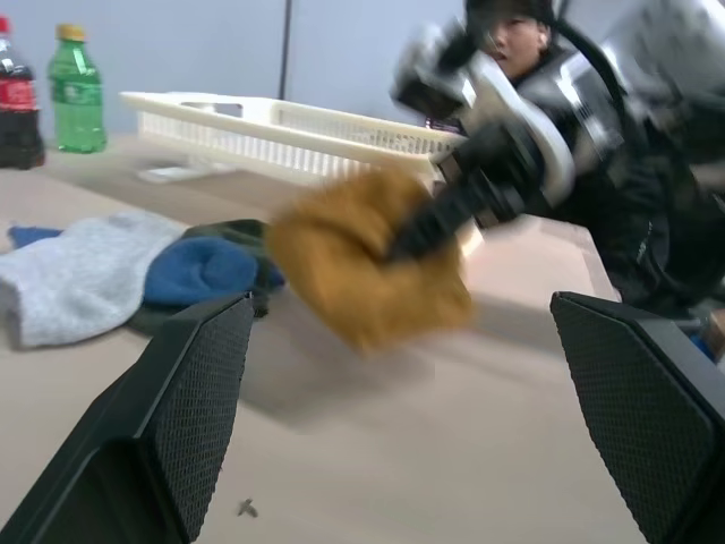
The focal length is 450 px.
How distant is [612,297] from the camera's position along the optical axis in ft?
1.334

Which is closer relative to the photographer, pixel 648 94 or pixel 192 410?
pixel 192 410

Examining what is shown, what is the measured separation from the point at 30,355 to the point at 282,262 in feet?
0.459

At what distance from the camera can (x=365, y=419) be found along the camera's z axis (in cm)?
21.4

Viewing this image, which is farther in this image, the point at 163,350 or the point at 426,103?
the point at 426,103

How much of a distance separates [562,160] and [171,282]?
235 millimetres

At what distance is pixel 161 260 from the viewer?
0.982 ft

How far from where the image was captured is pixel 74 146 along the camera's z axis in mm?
605

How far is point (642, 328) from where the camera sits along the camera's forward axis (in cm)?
7.1

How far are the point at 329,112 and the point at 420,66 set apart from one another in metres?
0.410

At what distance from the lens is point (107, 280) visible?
272 millimetres

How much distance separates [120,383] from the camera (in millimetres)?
65

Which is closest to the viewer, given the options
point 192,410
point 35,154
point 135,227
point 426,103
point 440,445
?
point 192,410

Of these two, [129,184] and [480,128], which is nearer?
[480,128]

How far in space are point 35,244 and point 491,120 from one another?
29.1 centimetres

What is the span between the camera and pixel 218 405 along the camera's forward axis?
0.079 metres

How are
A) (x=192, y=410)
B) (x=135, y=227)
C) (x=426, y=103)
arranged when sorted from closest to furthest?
(x=192, y=410)
(x=426, y=103)
(x=135, y=227)

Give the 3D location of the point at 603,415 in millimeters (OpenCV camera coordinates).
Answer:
(43, 25, 81)

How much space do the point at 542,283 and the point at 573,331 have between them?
34.1cm

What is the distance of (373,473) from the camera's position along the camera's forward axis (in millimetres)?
185

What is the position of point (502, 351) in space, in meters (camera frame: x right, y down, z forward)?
(0.088, 0.048, 0.288)

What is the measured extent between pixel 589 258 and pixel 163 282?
447 mm

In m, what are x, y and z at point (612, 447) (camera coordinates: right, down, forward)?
(0.043, 0.030, 0.078)
